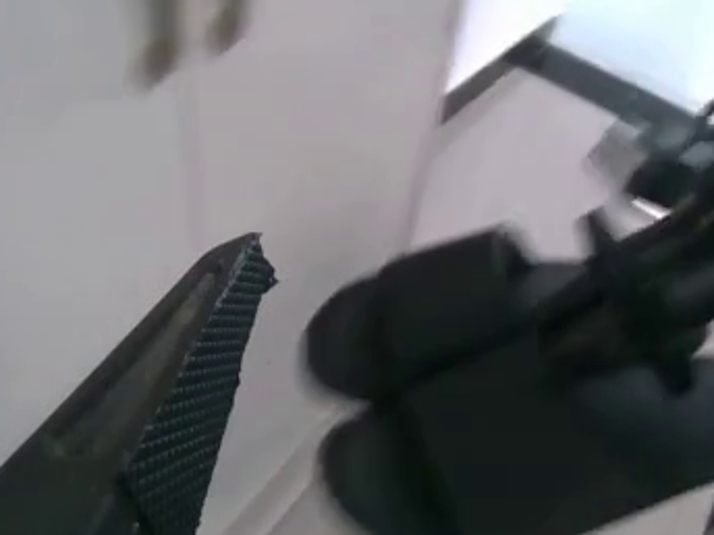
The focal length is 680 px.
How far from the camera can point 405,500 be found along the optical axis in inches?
13.61

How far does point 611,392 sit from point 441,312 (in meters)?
0.102

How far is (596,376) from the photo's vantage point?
34.5 centimetres

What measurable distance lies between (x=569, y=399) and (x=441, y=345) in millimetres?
75

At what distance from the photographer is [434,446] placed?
13.73 inches

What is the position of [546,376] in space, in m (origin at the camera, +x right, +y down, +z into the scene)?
(0.101, 0.058, 0.351)

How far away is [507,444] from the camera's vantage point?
0.340 meters

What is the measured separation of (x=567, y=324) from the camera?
1.153 feet

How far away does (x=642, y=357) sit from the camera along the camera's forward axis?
1.110 feet

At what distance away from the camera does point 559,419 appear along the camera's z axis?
0.339 meters

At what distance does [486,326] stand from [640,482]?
11.2 centimetres

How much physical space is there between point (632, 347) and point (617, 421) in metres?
0.039

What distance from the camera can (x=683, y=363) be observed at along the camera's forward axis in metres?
0.334

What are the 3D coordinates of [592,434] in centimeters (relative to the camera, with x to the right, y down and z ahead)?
(11.9, 8.5, 33.1)

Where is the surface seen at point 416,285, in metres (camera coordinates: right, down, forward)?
(0.035, 0.010, 0.394)

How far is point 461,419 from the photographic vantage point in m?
0.351
